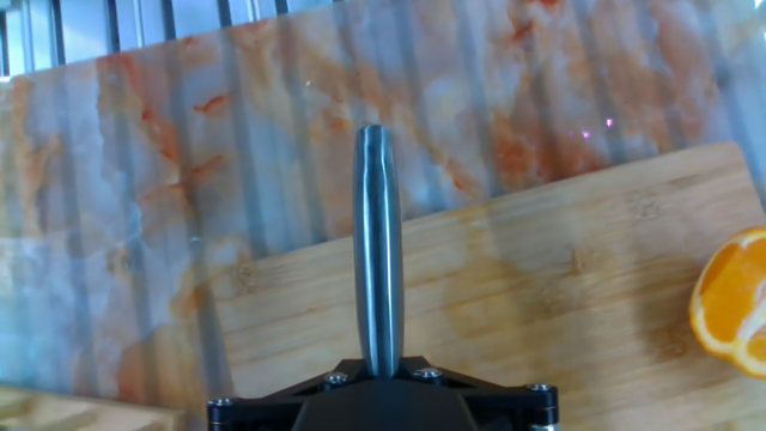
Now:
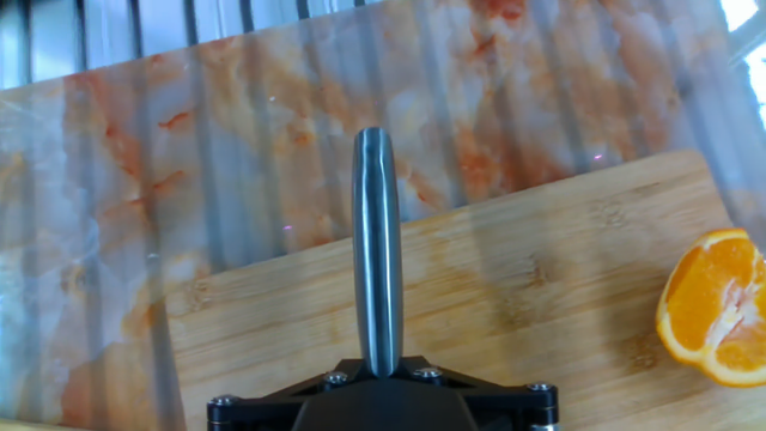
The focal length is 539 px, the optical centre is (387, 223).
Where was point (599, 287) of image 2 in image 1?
[633, 278]
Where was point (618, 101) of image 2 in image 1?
[655, 89]
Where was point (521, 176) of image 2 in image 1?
[557, 165]
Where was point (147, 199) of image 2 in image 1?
[187, 183]
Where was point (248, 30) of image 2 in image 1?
[282, 12]
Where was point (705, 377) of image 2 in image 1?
[733, 367]
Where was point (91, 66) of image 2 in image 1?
[123, 47]
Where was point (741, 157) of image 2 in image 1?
out of view
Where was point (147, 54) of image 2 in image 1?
[180, 36]
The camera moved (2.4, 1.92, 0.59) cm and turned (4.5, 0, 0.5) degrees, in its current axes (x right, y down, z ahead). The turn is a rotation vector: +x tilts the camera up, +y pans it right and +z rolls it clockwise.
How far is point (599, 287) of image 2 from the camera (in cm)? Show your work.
In image 1: (633, 278)
Lens distortion: small
Corrected for the turn = (633, 278) rotated by (-4.5, 0, -0.5) degrees = (636, 319)
Disparity in x = 636 - 599 = 37 px
Pixels from centre = 636 - 387 = 249 px
Depth = (focal length * move right - pixels from centre * move ahead) / disparity = (539 * 2.4 - 249 * 0.59) / 37 = (1293.6 - 146.91) / 37 = 1146.69 / 37 = 31.0 cm
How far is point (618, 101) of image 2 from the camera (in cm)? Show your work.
In image 1: (655, 89)
Lens distortion: small
Corrected for the turn = (655, 89) rotated by (-4.5, 0, -0.5) degrees = (650, 131)
Disparity in x = 650 - 618 = 32 px
Pixels from centre = 650 - 387 = 263 px
Depth = (focal length * move right - pixels from centre * move ahead) / disparity = (539 * 2.4 - 263 * 0.59) / 32 = (1293.6 - 155.17) / 32 = 1138.43 / 32 = 35.6 cm
